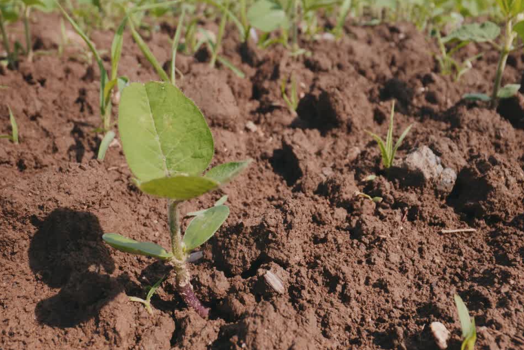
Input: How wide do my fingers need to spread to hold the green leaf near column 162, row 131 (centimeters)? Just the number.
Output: 4.2
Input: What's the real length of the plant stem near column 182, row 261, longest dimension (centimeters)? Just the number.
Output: 6.0
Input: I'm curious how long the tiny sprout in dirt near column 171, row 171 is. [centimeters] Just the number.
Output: 11.3
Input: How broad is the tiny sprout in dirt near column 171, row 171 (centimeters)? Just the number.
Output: 5.5
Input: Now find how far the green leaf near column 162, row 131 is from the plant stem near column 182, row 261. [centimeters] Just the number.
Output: 6.5
